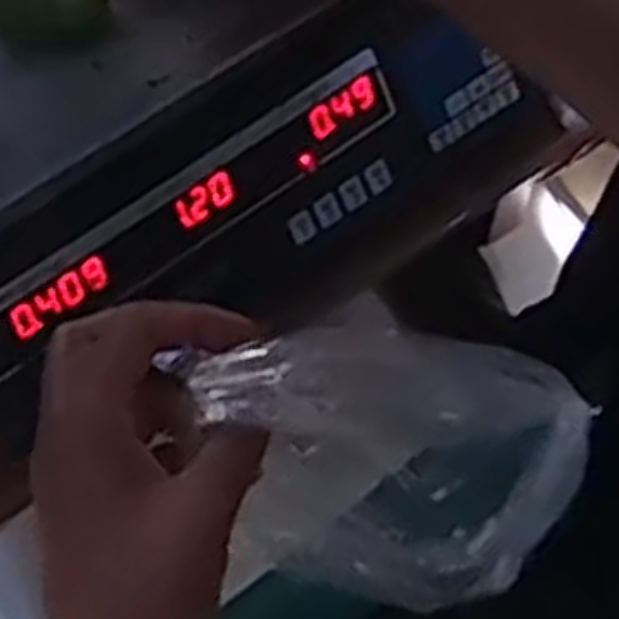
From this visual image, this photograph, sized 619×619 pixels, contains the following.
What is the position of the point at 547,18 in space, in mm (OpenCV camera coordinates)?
(87, -107, 449)

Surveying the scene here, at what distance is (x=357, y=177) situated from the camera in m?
0.620

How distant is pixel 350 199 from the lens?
2.037 feet

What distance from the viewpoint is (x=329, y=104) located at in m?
0.595

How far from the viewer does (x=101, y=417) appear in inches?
14.97

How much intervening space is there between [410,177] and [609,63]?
7.89 inches

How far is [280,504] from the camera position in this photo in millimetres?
434

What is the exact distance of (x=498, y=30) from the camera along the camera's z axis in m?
0.465

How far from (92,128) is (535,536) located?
0.859ft

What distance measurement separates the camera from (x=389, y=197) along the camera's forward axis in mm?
638

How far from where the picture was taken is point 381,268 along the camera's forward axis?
2.134ft

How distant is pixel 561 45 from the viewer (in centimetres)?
45.1

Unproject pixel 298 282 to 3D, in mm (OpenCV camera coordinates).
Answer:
(-6, -14, 637)

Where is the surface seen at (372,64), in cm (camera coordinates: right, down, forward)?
(3.1, -11.8, 58.7)

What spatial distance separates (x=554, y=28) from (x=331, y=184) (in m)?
0.203
